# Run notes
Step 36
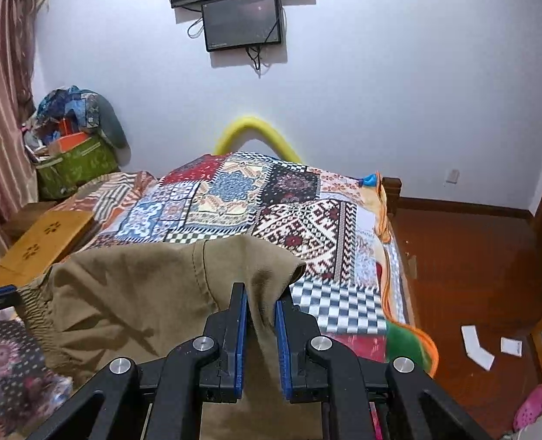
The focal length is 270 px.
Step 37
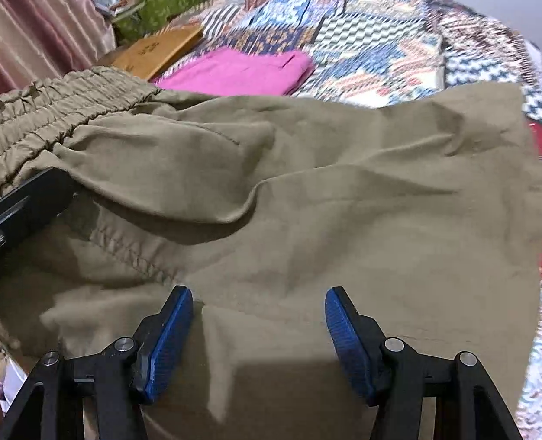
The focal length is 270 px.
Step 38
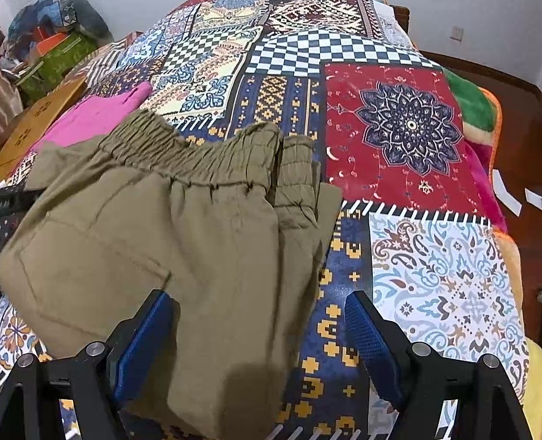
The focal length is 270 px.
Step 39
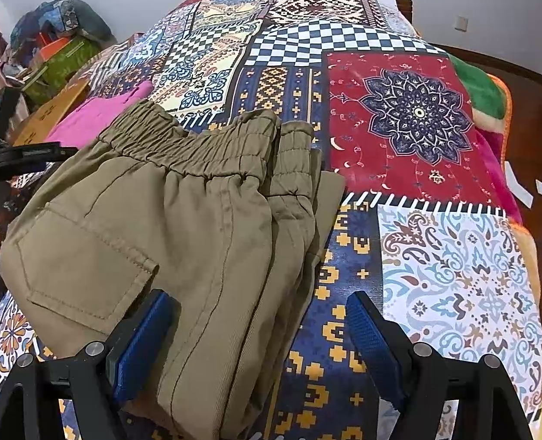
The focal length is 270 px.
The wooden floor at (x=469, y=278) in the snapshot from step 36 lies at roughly 1.07 meters from the camera.
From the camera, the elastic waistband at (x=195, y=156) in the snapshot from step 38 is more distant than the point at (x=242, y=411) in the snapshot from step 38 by 0.10 meters.
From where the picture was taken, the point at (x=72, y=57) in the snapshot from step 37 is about 1.06 meters away.
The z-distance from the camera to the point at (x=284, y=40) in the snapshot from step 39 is 0.29 meters.
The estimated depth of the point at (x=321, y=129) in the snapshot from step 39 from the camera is 0.22 meters.
